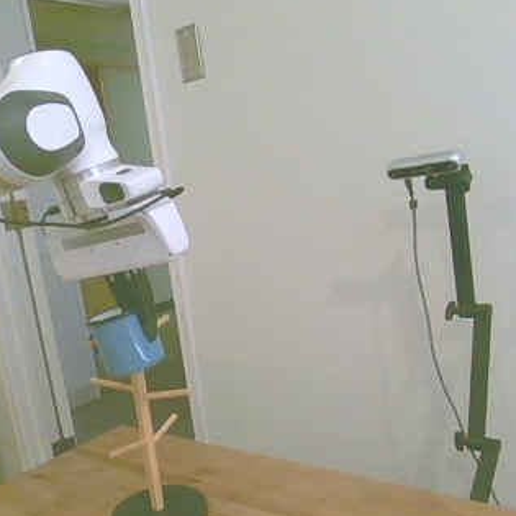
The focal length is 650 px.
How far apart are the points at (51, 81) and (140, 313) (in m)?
0.28
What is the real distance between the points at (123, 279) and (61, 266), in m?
0.10
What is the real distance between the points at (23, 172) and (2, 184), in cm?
3.7
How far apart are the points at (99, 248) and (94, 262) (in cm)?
2.4
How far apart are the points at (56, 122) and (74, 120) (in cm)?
2.7
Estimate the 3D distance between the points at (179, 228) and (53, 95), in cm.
18.9
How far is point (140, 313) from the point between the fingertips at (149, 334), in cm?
3.7
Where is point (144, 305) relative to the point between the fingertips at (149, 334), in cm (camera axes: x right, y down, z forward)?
-0.3, -3.6, -2.8
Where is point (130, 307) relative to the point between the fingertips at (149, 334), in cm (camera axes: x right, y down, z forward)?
-2.2, -3.4, -2.1
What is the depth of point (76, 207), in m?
0.74
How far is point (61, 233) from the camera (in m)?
0.81
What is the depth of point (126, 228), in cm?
75.1
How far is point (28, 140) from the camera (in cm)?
63.4
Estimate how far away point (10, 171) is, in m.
0.65
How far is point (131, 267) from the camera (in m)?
0.78
